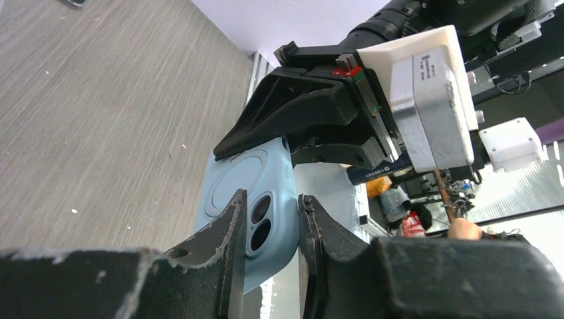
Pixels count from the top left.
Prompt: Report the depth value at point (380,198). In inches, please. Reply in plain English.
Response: Roughly 132.3 inches from the viewpoint.

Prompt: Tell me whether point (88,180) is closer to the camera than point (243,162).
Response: No.

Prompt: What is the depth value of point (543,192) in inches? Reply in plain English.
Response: Somewhere near 108.5 inches.

